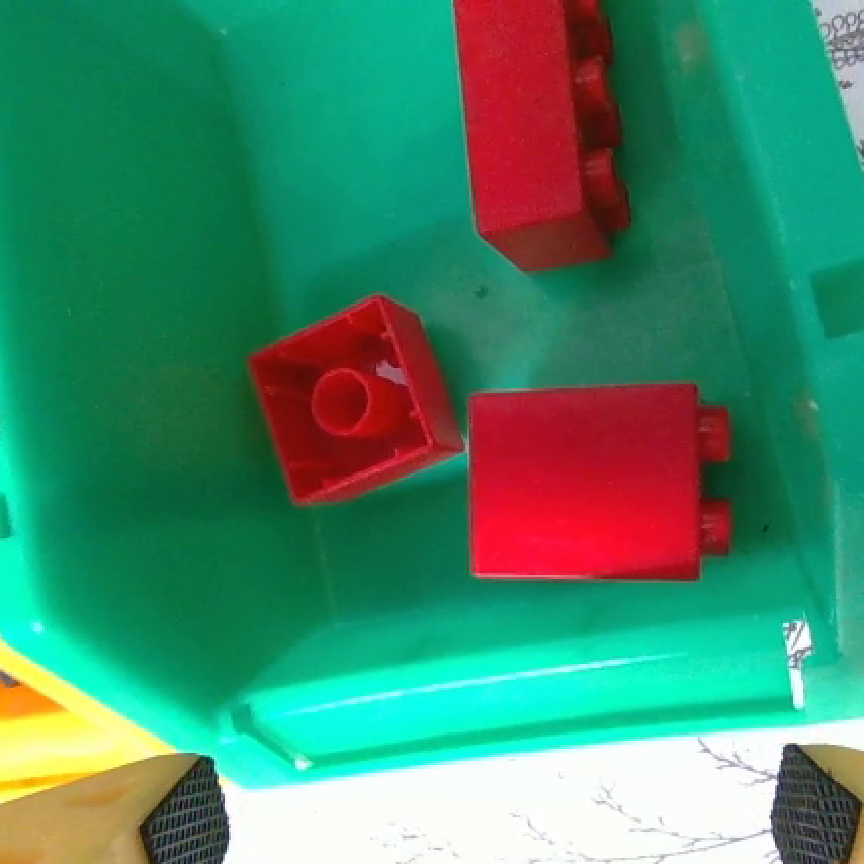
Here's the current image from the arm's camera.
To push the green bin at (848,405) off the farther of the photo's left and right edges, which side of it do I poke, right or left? right
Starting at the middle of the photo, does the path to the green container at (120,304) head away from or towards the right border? away from
